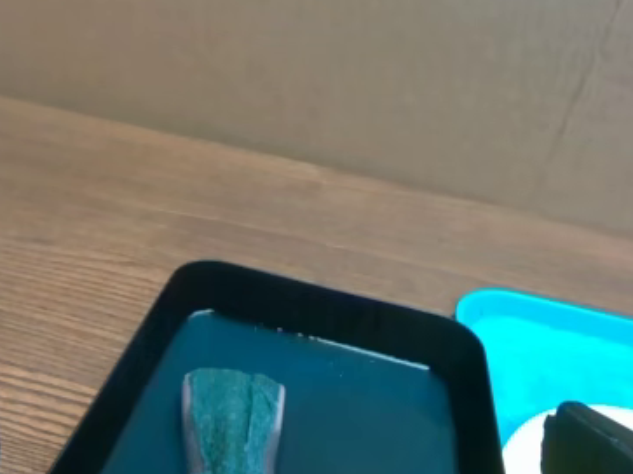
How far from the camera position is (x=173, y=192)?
506mm

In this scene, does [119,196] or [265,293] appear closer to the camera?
[265,293]

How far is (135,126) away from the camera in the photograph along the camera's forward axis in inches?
24.36

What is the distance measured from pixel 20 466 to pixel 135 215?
0.242 metres

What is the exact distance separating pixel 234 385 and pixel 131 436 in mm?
57

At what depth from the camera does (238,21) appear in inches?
22.46

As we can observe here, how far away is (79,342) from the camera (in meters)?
0.328

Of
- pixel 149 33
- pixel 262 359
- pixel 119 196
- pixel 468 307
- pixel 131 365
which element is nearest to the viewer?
pixel 131 365

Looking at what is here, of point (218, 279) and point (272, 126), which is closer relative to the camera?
point (218, 279)

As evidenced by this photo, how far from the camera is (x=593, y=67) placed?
0.549 metres

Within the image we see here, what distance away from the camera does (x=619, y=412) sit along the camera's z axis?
1.110 ft

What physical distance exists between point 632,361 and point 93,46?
1.922 ft

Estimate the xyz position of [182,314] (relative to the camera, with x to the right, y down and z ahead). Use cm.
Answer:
(-8.5, 4.9, 35.2)

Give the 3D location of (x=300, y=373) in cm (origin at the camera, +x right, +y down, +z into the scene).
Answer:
(-1.0, 8.1, 33.9)

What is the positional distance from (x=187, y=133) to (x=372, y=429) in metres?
0.431

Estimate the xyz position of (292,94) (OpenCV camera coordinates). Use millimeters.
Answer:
(-27, -151, 599)

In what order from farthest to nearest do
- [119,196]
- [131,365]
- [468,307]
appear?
[119,196]
[468,307]
[131,365]

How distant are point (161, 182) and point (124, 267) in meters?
0.141

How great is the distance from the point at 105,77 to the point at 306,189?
0.268m

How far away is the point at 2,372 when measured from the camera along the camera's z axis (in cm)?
29.7

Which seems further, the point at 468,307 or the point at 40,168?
the point at 40,168

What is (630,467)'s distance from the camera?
0.078m

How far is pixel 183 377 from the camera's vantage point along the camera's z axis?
12.47 inches
